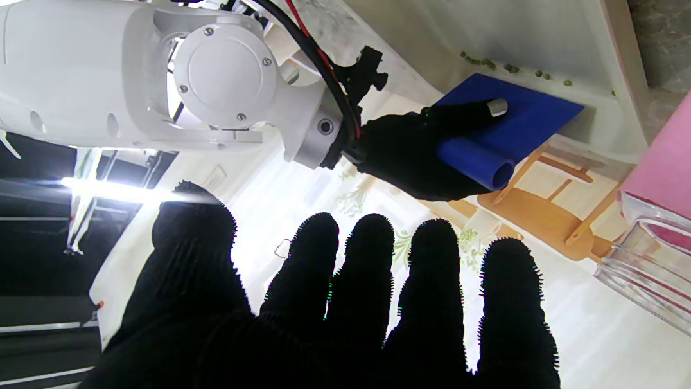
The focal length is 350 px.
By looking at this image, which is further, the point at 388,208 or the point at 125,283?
the point at 125,283

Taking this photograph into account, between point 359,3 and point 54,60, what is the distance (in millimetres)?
239

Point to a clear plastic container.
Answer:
(682, 282)

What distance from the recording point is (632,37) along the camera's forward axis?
0.182 m

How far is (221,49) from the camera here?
0.832 ft

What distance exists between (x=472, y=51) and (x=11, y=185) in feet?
11.358

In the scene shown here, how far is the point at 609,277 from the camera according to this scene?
0.130 metres

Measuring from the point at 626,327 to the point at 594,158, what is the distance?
0.199 m

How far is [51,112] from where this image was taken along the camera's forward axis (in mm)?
241

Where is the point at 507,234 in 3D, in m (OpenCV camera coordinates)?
(0.234, 0.058, 0.506)

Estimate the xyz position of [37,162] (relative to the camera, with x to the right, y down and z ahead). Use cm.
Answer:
(-238.9, -24.8, 269.8)

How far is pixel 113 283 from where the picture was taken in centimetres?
119.8

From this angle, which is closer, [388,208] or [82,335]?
[388,208]

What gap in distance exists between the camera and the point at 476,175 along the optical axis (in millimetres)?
273

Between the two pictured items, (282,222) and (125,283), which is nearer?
(282,222)

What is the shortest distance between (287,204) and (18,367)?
8.898 ft

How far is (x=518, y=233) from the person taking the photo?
49.8cm

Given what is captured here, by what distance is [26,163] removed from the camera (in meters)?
2.649
